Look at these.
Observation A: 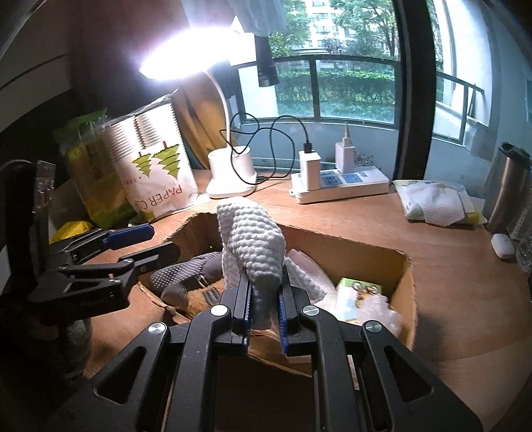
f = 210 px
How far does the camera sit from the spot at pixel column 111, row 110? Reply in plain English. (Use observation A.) The camera is 30.8cm from the spot at pixel column 111, row 110.
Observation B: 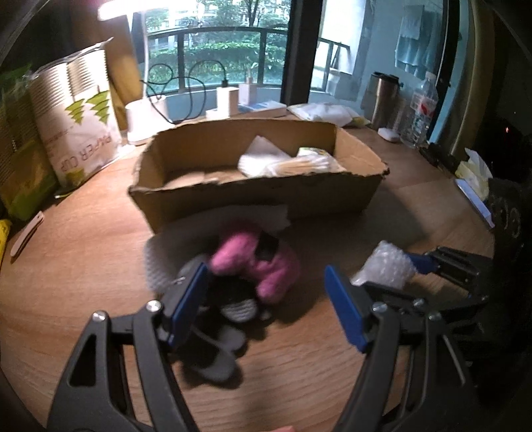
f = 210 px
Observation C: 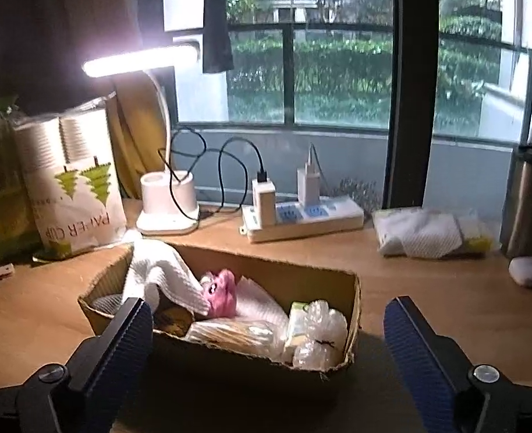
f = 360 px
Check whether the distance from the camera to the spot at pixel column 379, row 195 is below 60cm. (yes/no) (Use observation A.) yes
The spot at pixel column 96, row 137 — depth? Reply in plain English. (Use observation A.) I'd say 27.8cm.
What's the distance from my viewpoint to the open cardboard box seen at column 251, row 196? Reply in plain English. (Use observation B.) Roughly 17.2cm.
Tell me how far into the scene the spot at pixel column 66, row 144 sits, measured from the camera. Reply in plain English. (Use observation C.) Approximately 45.7cm.
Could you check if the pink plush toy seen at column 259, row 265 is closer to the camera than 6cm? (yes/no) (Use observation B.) no
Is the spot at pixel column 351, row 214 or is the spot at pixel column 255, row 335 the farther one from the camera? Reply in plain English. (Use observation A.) The spot at pixel column 351, row 214 is more distant.
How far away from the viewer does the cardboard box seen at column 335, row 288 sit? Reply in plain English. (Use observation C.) It's roughly 36.4cm from the lens.
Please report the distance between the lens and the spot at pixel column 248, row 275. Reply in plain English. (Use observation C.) 39.0cm from the camera.
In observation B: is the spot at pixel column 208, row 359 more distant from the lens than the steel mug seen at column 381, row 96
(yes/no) no
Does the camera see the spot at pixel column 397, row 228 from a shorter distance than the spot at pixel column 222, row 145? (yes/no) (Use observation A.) yes
